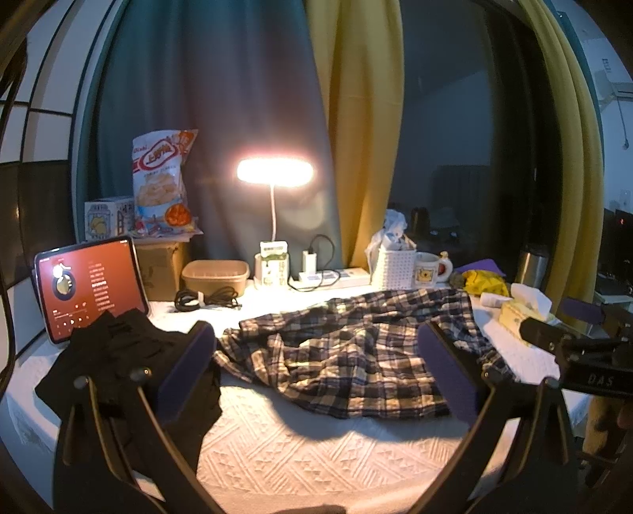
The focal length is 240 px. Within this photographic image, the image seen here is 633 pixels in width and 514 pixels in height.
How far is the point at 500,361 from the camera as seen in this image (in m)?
0.271

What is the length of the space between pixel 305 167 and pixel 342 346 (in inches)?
14.39

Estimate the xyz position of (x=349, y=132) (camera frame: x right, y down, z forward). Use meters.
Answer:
(0.089, -0.307, 0.545)

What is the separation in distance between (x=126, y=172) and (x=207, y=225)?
32.0 cm

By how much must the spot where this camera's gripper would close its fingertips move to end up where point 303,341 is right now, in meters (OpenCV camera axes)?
(-0.017, 0.106, 0.253)

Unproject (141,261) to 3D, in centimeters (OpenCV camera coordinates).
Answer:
(-39.1, 1.2, 44.8)

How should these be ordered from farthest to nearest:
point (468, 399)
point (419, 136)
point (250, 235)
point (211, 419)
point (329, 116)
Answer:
1. point (419, 136)
2. point (250, 235)
3. point (329, 116)
4. point (211, 419)
5. point (468, 399)

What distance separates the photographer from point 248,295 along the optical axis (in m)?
0.573

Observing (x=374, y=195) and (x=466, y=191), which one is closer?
(x=374, y=195)

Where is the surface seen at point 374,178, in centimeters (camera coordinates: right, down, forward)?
(14.9, -19.1, 56.8)

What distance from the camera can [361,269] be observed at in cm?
69.8

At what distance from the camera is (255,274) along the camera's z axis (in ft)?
2.136

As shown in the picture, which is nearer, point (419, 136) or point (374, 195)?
point (374, 195)

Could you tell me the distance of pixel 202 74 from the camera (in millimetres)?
449

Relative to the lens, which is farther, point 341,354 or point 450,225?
point 450,225

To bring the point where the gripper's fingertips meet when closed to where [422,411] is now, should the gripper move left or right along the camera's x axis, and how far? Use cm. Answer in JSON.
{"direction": "right", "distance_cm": 13.4}

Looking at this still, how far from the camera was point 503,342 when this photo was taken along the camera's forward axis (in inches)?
14.03

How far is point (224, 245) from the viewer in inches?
25.64

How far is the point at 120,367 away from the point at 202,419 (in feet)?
0.522

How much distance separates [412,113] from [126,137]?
3.833 ft

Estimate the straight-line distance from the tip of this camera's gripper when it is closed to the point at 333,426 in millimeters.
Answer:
210

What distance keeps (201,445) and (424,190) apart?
1147 mm

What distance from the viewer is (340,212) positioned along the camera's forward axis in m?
0.633

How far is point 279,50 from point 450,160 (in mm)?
918

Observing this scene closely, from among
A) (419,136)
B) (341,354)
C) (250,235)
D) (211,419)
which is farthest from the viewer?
(419,136)

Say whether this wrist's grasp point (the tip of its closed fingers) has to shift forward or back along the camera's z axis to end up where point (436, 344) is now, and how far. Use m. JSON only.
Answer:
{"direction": "back", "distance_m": 0.039}

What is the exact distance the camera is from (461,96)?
89.6 centimetres
